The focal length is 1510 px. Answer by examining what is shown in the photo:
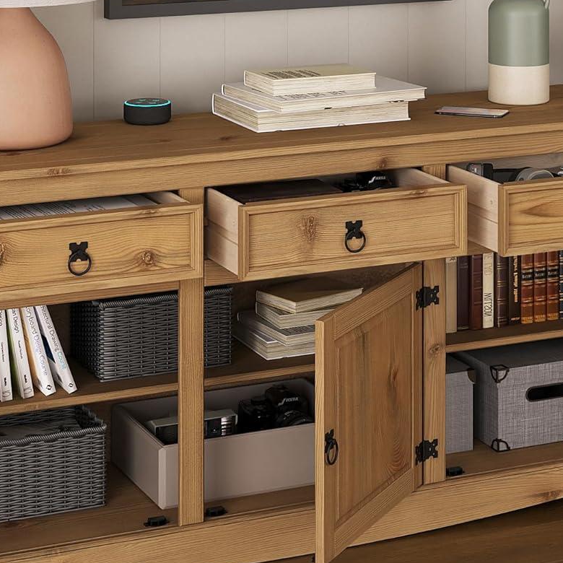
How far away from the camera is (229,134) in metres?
2.92

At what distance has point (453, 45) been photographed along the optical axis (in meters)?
3.45

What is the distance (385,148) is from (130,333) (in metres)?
0.61

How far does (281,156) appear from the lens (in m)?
2.84

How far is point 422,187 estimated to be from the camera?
290 centimetres

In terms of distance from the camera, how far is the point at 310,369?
3062mm

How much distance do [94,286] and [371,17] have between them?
41.9 inches

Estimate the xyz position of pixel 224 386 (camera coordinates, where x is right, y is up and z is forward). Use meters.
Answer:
(-0.11, -0.21, 3.04)

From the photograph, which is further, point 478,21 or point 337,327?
point 478,21

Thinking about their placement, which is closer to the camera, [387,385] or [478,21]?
[387,385]

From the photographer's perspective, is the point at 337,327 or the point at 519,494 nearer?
the point at 337,327

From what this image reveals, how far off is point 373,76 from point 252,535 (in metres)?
0.94

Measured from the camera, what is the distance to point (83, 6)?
10.2 ft

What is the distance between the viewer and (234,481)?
10.0ft

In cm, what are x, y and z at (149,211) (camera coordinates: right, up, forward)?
(-23, 12, 267)

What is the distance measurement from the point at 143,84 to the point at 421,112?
59cm

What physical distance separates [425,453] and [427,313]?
0.96 ft

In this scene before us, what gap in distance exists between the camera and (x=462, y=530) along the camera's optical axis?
3166 millimetres

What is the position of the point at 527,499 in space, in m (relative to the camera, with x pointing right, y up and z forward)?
(0.53, -0.47, 3.22)

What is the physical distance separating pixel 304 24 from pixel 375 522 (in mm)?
1095

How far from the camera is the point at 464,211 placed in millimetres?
2885
